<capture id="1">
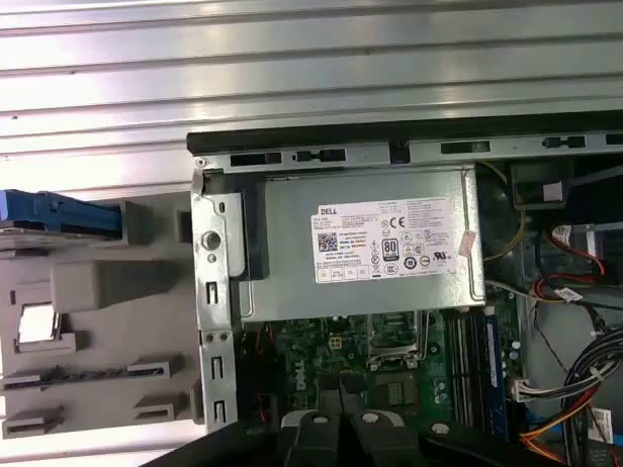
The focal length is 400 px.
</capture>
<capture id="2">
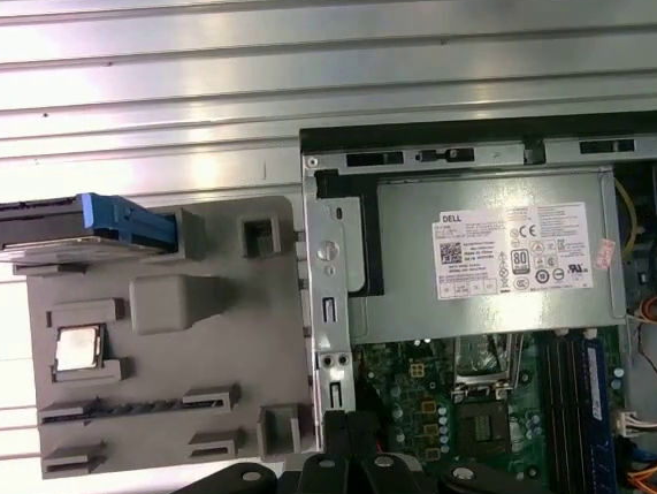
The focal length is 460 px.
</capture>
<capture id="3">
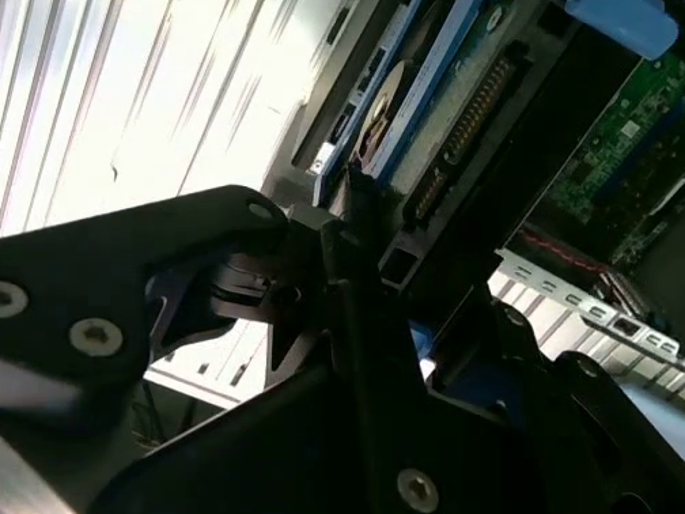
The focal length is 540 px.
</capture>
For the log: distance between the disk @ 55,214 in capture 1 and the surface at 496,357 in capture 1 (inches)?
13.6 inches.
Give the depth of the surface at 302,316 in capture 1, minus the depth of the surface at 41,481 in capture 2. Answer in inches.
-5.5 inches.
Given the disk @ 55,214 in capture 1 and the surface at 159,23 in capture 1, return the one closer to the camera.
The disk @ 55,214 in capture 1.
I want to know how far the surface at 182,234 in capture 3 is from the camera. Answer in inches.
3.7 inches.
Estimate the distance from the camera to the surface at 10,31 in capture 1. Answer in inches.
15.1 inches.
